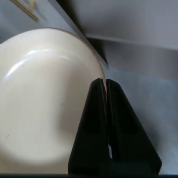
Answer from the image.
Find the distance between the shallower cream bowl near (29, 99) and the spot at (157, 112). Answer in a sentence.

Measured point to point, the shallower cream bowl near (29, 99) and the spot at (157, 112) are 671 millimetres apart.

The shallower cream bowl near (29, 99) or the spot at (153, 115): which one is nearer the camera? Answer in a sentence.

From the camera's viewpoint, the closer of the shallower cream bowl near (29, 99) and the spot at (153, 115) is the shallower cream bowl near (29, 99).

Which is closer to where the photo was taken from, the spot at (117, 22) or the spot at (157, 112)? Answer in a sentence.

Comparing how far the spot at (117, 22) and the spot at (157, 112) are from the camera, the nearer is the spot at (117, 22).

